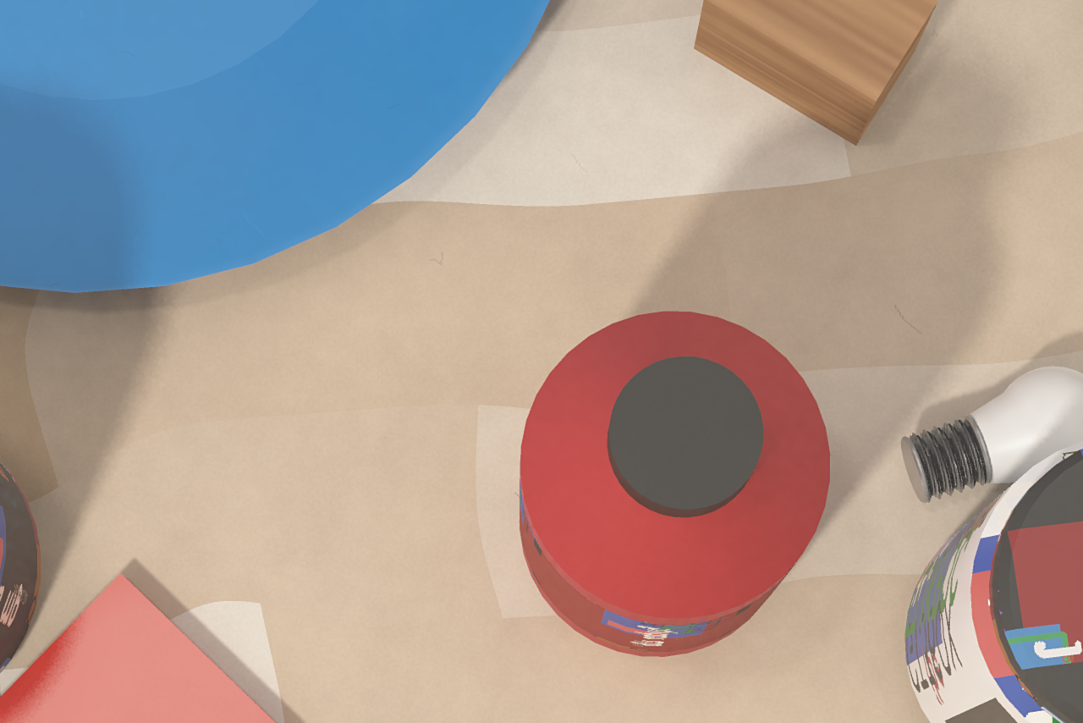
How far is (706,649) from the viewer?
2.447 ft

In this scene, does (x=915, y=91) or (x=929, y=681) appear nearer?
(x=929, y=681)

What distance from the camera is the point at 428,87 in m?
0.75

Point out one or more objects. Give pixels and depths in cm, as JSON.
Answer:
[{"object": "bulb", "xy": [999, 435], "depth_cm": 73.1}]

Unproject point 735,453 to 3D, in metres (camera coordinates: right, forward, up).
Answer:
(0.038, 0.612, -0.018)

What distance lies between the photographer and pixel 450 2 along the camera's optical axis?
0.76 m

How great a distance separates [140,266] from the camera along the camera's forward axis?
2.418 feet

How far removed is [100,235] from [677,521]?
184 mm

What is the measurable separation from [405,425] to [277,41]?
98mm

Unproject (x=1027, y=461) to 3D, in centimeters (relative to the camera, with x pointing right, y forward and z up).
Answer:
(11.2, 73.2, -2.3)

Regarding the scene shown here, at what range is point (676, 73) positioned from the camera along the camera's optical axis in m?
0.77

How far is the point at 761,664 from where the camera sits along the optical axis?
74.5 cm

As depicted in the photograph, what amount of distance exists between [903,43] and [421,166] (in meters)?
0.12

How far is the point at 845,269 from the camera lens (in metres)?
0.76

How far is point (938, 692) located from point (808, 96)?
147 millimetres

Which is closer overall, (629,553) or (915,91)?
(629,553)

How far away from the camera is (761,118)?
768mm

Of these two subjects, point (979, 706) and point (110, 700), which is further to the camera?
point (110, 700)
